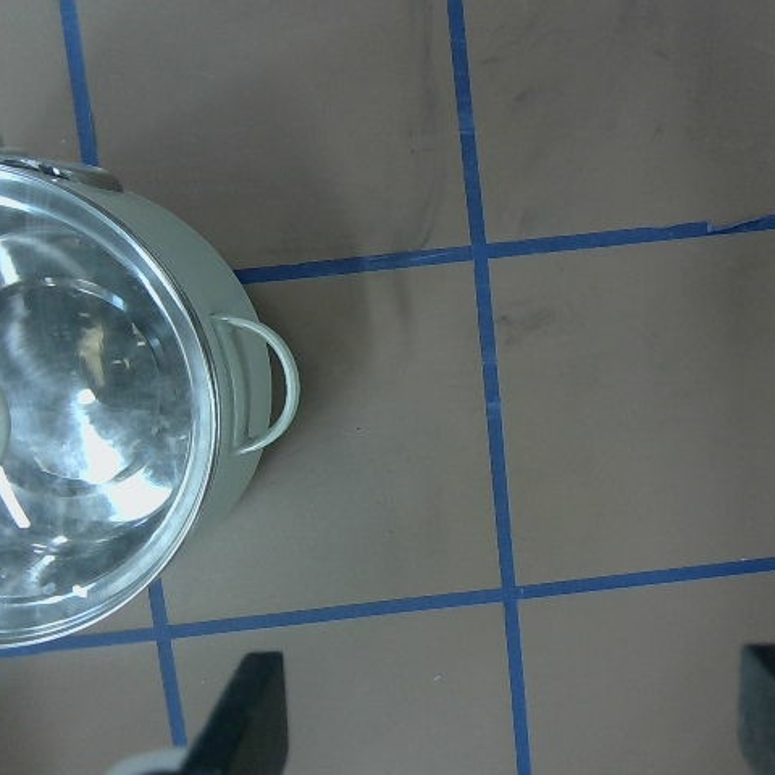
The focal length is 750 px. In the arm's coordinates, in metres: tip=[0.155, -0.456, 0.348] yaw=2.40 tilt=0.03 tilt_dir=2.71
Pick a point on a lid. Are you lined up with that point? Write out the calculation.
Lid: at (71, 388)
Spot straight below the gripper: (456, 430)
Error right in the image: about -0.235 m
Error up in the image: about 0.038 m
Image right, in the arm's axes = (cos(yaw), sin(yaw)) = (cos(2.40), sin(2.40)) = (-0.737, 0.675)
Image up, in the arm's axes = (-sin(yaw), cos(yaw)) = (-0.675, -0.737)
Move = error right * image right + error up * image up = -0.235 * (-0.737, 0.675) + 0.038 * (-0.675, -0.737) = (0.148, -0.187) m
Goal = tip + move = (0.155, -0.456) + (0.148, -0.187) = (0.303, -0.643) m
Distance to move = sqrt(0.148^2 + (-0.187)^2) = 0.238 m
Lined up (within 0.02 m)? 0.238 >= 0.02, so no
